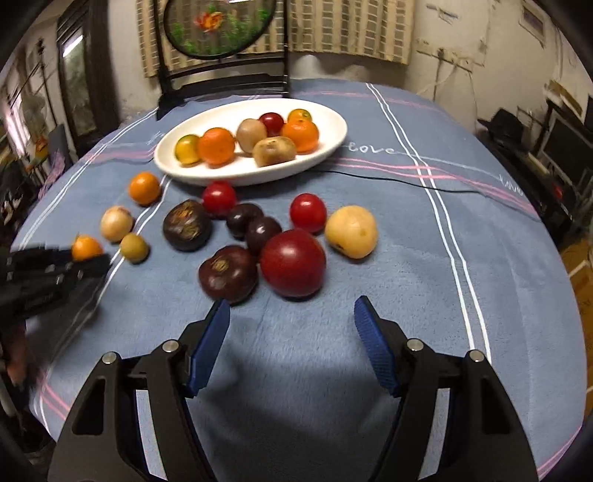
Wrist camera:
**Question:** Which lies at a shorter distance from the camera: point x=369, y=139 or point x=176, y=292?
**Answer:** point x=176, y=292

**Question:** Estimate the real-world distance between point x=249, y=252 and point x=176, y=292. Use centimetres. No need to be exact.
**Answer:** approximately 7 cm

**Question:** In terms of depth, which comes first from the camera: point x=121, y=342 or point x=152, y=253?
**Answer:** point x=121, y=342

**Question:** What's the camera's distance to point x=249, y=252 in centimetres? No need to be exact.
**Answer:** approximately 15 cm

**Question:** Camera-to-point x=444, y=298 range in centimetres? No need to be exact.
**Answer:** approximately 14 cm

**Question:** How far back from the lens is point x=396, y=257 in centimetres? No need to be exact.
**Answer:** approximately 16 cm

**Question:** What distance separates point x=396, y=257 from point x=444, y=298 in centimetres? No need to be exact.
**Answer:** approximately 5 cm

